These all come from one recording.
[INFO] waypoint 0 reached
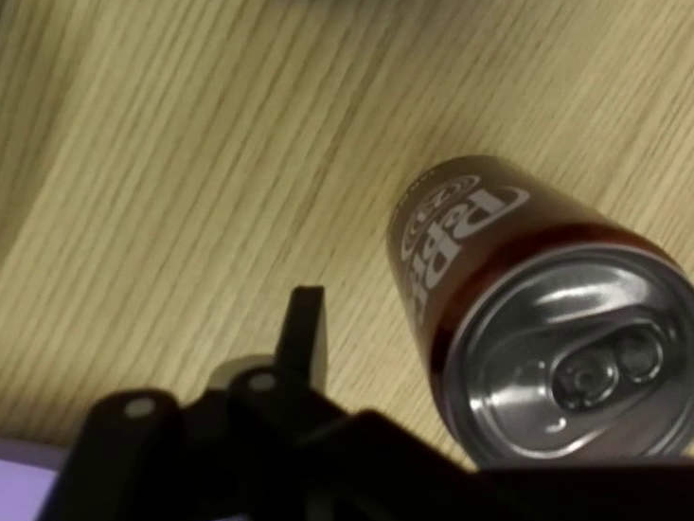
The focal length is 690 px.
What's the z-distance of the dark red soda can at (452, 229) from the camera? ~162mm
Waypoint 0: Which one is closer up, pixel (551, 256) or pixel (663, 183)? Pixel (551, 256)
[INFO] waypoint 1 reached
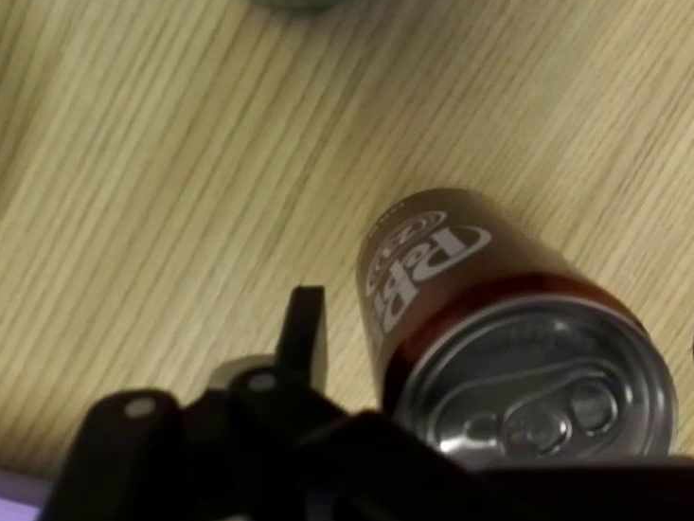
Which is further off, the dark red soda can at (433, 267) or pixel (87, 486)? The dark red soda can at (433, 267)
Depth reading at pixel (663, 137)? ~227mm
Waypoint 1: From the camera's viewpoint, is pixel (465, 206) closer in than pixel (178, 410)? No
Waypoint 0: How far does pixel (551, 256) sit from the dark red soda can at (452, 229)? ~36mm
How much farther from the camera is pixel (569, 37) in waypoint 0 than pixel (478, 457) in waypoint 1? 86mm
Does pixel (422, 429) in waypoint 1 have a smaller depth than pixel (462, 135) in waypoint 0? Yes
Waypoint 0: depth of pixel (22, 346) ~244mm
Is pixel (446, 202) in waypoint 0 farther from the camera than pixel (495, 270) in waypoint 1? Yes
